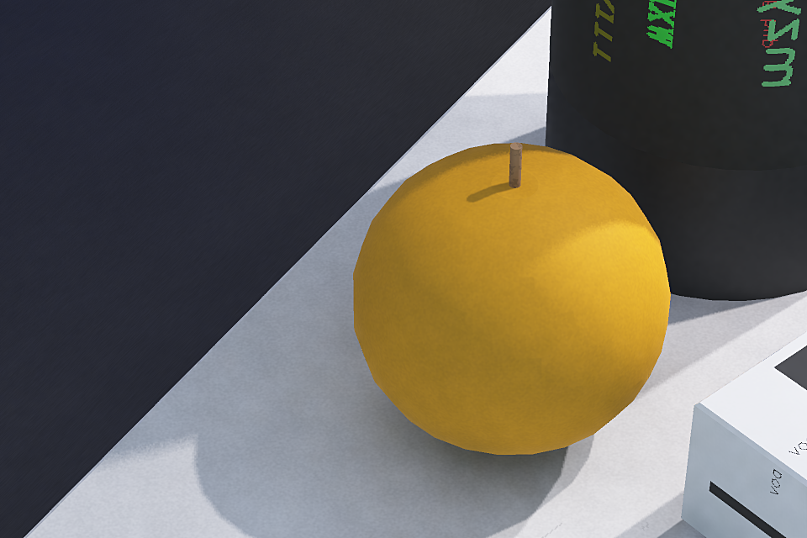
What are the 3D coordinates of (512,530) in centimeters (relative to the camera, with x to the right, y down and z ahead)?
(2.3, 5.6, 47.6)

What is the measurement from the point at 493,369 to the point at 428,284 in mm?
22

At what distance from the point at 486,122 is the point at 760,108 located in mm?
109

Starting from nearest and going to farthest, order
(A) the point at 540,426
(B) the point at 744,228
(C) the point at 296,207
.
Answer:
1. (A) the point at 540,426
2. (B) the point at 744,228
3. (C) the point at 296,207

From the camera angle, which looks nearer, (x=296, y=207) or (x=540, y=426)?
(x=540, y=426)

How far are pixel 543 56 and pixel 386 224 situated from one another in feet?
0.501

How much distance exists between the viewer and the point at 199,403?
506 millimetres

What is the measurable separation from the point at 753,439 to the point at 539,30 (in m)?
0.203

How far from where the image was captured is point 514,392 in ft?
1.494

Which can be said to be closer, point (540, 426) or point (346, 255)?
point (540, 426)

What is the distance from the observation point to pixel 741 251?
0.522 m

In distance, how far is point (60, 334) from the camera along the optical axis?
57.31 inches

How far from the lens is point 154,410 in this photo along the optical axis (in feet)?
1.653

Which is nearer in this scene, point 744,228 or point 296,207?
point 744,228

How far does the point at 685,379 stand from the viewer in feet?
1.677

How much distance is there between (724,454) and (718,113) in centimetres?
8.5

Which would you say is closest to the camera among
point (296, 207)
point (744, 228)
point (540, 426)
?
point (540, 426)

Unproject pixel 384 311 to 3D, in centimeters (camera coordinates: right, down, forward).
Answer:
(-0.4, 0.9, 46.4)

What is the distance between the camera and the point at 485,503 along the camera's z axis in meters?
0.482

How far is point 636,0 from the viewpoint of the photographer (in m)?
0.488

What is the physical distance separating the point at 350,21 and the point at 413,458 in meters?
1.261

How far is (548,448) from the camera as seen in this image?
0.475 m

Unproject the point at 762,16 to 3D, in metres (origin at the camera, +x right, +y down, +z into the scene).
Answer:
(0.078, -0.055, 0.478)
